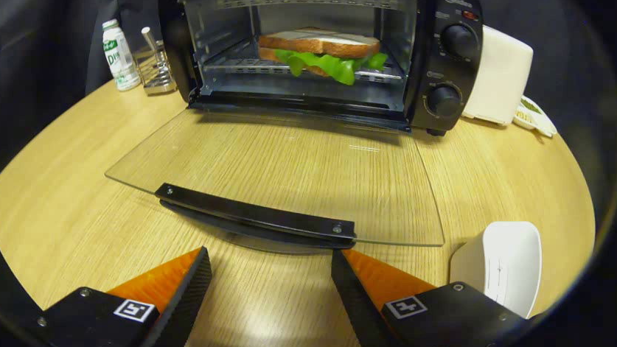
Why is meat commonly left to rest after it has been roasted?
Resting allows the juices to redistribute, so that the meat remains moist when it is carved.
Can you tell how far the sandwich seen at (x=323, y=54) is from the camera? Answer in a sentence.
The sandwich seen at (x=323, y=54) lies at roughly 0.196 meters from the camera.
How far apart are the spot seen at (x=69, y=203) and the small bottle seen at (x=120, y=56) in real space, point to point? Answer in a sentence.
Taking depth into account, the spot seen at (x=69, y=203) and the small bottle seen at (x=120, y=56) are 0.324 meters apart.
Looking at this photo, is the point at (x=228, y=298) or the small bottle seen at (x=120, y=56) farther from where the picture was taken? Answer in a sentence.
Ranking the point at (x=228, y=298) and the small bottle seen at (x=120, y=56) by depth, the farther comes out as the small bottle seen at (x=120, y=56).
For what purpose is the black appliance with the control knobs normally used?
Toasting and heating food
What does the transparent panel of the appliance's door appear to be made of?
Glass
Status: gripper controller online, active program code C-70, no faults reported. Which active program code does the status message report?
Program code C-70
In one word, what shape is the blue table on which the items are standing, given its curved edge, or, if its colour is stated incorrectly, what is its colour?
Tan
